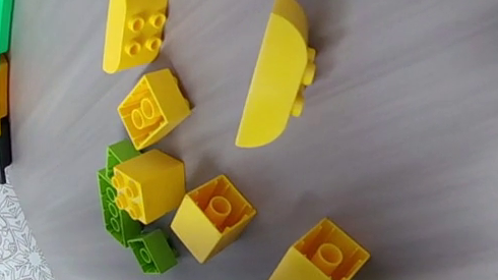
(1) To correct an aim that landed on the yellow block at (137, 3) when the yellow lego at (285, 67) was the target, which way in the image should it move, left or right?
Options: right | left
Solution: right
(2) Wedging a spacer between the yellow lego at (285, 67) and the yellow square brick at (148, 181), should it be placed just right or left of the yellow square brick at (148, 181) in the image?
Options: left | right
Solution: right
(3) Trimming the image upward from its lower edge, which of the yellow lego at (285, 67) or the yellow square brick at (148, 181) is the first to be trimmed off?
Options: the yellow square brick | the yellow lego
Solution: the yellow square brick
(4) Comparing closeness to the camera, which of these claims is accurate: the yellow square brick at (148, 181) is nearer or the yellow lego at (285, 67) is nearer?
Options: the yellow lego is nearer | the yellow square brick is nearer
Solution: the yellow lego is nearer
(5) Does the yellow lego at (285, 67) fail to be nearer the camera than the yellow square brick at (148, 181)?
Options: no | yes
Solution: no
